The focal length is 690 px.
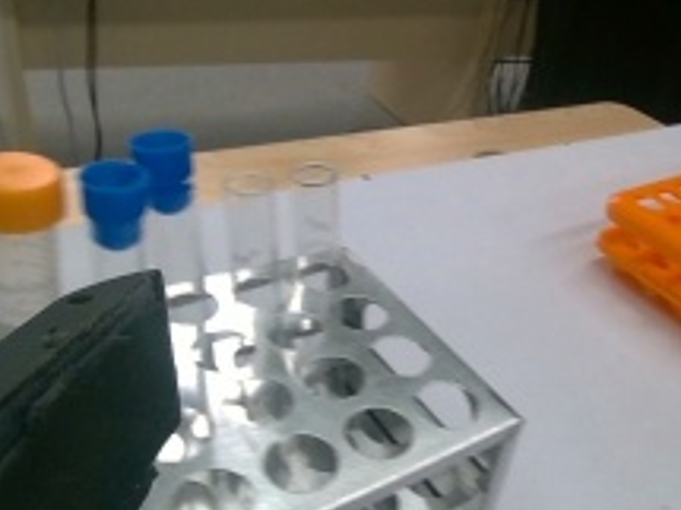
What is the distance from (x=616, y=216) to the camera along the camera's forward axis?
37.6cm

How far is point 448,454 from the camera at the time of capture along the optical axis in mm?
181

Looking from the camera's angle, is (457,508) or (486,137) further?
(486,137)

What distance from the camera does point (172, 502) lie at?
0.16m

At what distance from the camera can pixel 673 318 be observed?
1.212 feet

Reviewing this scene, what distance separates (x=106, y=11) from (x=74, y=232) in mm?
1244

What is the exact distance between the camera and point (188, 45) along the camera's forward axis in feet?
5.27

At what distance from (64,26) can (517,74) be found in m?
1.17

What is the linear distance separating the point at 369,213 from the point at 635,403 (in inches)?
7.78

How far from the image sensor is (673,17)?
1340 millimetres

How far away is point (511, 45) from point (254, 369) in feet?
6.29

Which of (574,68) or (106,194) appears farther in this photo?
(574,68)

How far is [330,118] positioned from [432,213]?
187.0cm

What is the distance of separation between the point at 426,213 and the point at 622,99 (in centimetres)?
126.2

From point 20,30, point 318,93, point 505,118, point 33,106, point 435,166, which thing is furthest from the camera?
point 318,93

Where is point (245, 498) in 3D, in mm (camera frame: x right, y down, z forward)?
(-22, 58, 165)

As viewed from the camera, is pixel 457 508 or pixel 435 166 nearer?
pixel 457 508

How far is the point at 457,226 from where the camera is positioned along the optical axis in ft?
1.42

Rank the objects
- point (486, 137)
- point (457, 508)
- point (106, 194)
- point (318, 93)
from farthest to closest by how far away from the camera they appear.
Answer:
point (318, 93), point (486, 137), point (457, 508), point (106, 194)

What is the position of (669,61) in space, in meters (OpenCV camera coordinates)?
(0.688, -0.406, 1.367)

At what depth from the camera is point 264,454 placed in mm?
175

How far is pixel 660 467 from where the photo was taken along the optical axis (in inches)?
10.90

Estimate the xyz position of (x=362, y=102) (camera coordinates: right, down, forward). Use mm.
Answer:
(87, -526, 2422)
